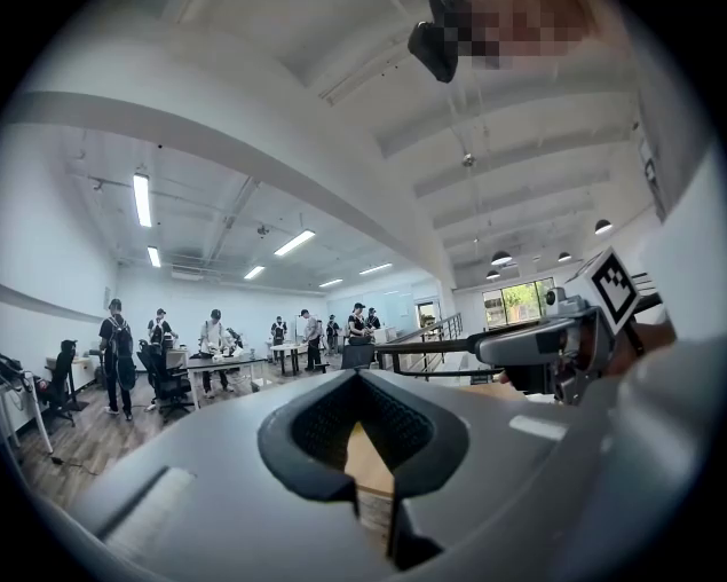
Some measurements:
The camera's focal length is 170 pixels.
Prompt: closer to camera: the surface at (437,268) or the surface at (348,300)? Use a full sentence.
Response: Between the surface at (437,268) and the surface at (348,300), the one more in the foreground is the surface at (437,268).

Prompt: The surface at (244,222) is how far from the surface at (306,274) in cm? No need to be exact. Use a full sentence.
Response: The vector from the surface at (306,274) to the surface at (244,222) has a length of 358 centimeters.

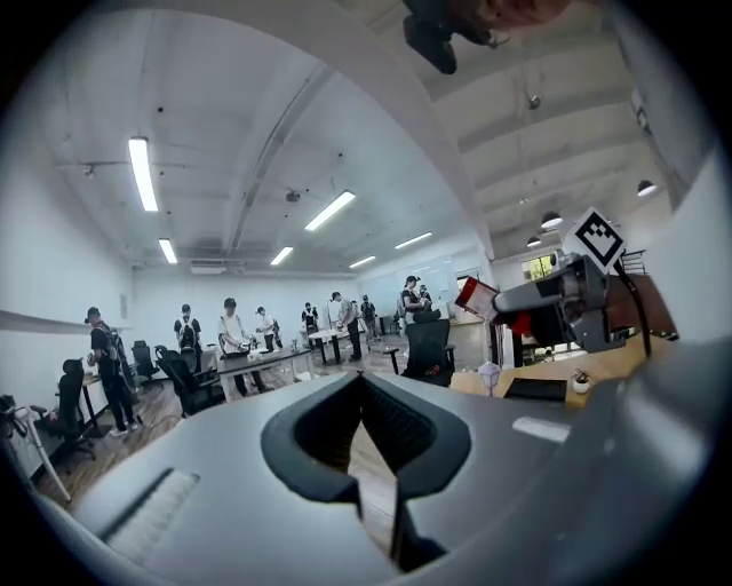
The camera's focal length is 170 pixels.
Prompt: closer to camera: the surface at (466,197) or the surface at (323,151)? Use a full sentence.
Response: Between the surface at (466,197) and the surface at (323,151), the one more in the foreground is the surface at (466,197).

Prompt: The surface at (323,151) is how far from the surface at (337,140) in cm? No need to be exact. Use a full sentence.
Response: The vector from the surface at (337,140) to the surface at (323,151) has a length of 33 centimeters.

